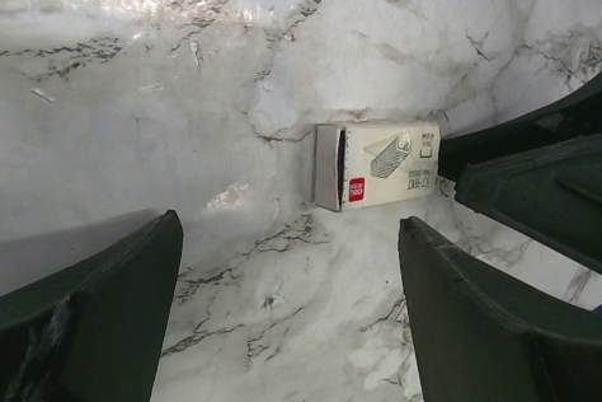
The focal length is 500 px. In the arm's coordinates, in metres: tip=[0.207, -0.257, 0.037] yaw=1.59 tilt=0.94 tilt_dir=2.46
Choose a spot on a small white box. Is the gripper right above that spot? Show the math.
Small white box: pixel (368, 163)
Going straight down, the gripper lands at: (238, 210)
Offset right in the picture ~ 0.045 m
Offset up in the picture ~ 0.013 m
Picture right, in the arm's axes = (cos(yaw), sin(yaw)) = (cos(1.59), sin(1.59)) = (-0.019, 1.000)
Picture up, in the arm's axes = (-sin(yaw), cos(yaw)) = (-1.000, -0.019)
Move = offset right * picture right + offset up * picture up = 0.045 * (-0.019, 1.000) + 0.013 * (-1.000, -0.019) = (-0.014, 0.045) m
Goal = tip + move = (0.207, -0.257) + (-0.014, 0.045) = (0.193, -0.212) m
Length of the move = sqrt((-0.014)**2 + 0.045**2) = 0.047 m
Lined up (within 0.02 m)? 0.047 >= 0.02, so no
